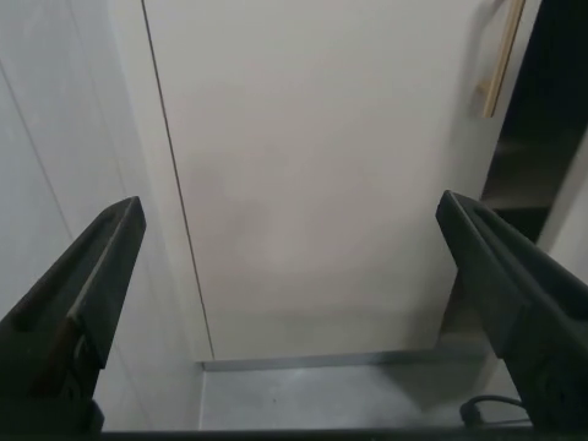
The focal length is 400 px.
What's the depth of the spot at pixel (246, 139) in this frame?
50.5 cm
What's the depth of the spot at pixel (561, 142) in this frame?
53.4 cm
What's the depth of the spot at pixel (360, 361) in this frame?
83.3 cm
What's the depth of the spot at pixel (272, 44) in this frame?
44.2 cm
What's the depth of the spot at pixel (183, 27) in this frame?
42.7 cm
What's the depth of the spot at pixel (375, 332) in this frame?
73.9 cm
